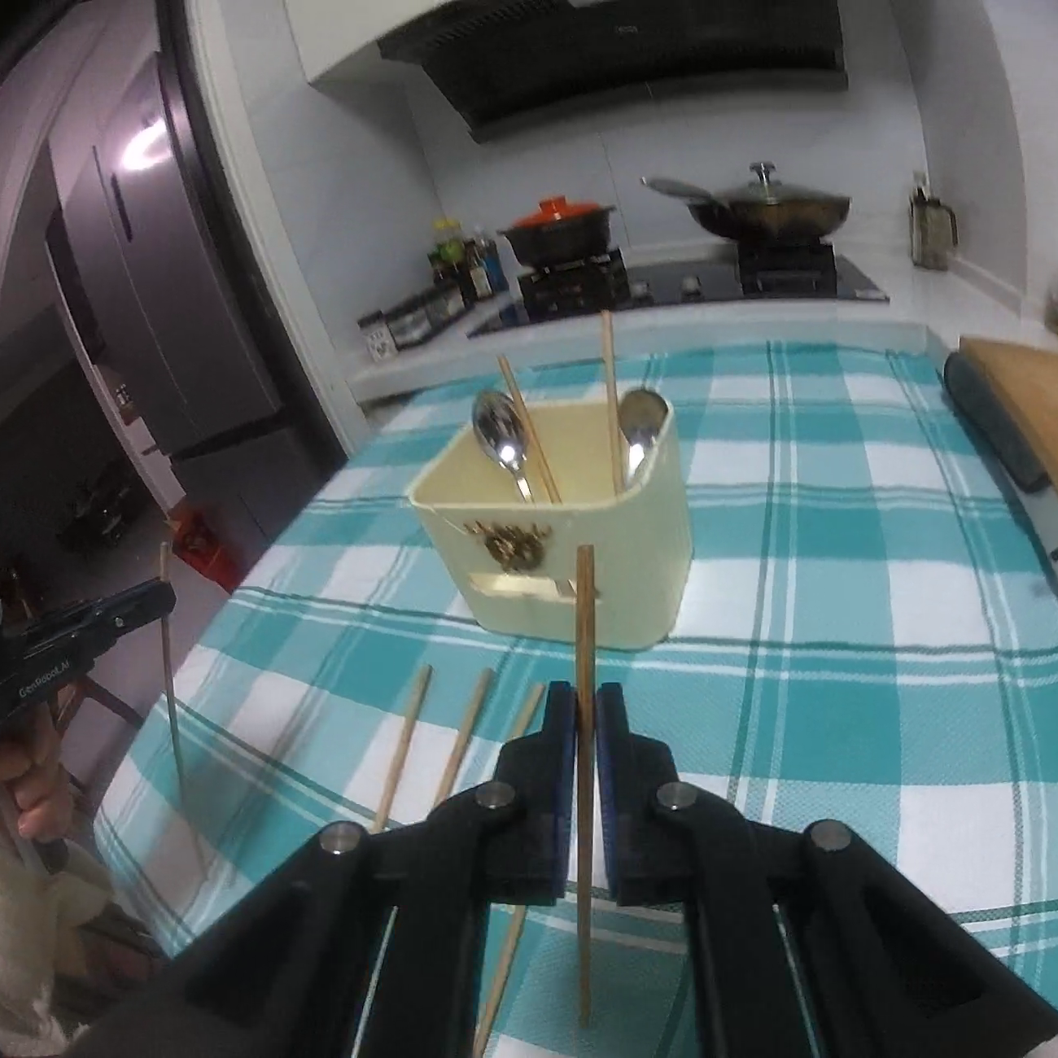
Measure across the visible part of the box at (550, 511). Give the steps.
Real size ≈ 17.7 cm
Opposite edges: (550, 402), (550, 639)
Apparent size = 639 − 402 = 237 px
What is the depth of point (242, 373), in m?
0.868
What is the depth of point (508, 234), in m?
0.845
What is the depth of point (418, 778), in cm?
29.6
